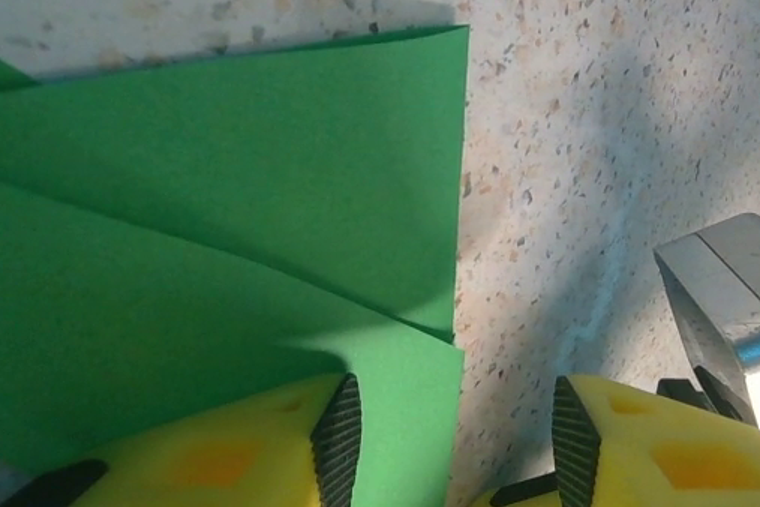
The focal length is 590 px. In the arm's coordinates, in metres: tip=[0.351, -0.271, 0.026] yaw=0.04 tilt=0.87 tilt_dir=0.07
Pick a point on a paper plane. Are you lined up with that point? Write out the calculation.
Paper plane: pixel (237, 236)
Going straight down, the gripper lands at: (392, 361)
Gap right in the picture ≈ -0.024 m
Gap up in the picture ≈ 0.036 m
Picture right, in the arm's axes = (cos(yaw), sin(yaw)) = (cos(0.04), sin(0.04)) = (0.999, 0.040)
Picture up, in the arm's axes = (-sin(yaw), cos(yaw)) = (-0.040, 0.999)
Move = gap right × picture right + gap up × picture up = -0.024 × (0.999, 0.040) + 0.036 × (-0.040, 0.999) = (-0.025, 0.035) m
Goal = tip + move = (0.351, -0.271) + (-0.025, 0.035) = (0.326, -0.236) m
Distance to move = √((-0.025)² + 0.035²) = 0.043 m
Lined up (within 0.02 m)? 0.043 ≥ 0.02, so no
